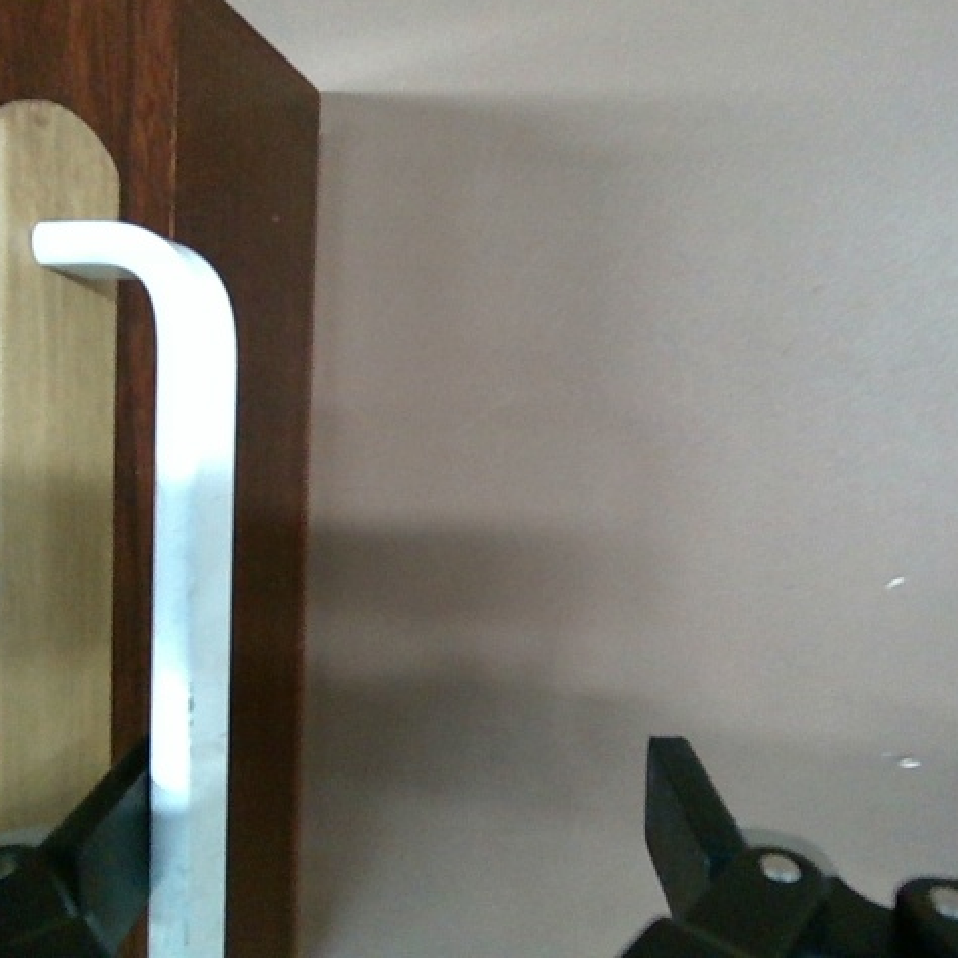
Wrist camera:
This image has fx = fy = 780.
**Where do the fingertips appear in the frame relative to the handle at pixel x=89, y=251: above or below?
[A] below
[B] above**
A

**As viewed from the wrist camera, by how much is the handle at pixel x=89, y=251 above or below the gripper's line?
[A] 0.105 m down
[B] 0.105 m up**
B

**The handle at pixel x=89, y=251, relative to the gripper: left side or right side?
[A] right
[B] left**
B

